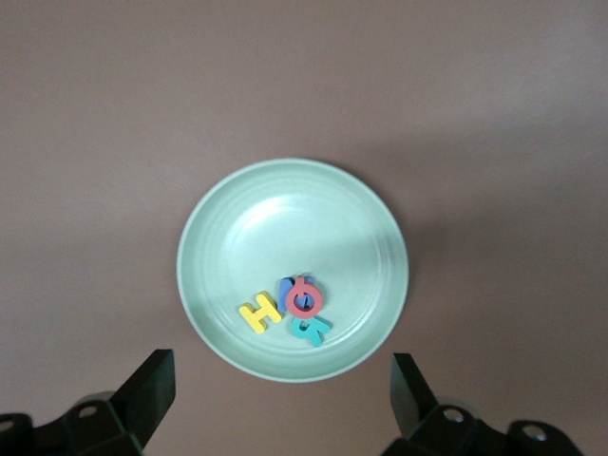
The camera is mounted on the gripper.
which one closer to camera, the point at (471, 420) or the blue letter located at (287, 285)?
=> the point at (471, 420)
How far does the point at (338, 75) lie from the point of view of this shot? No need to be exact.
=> 31 centimeters
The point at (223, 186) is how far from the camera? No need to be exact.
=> 31 centimeters
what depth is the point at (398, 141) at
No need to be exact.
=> 32 centimeters
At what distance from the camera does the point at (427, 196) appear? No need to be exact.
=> 33 centimeters
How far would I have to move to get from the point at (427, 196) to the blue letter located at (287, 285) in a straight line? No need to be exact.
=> 15 centimeters
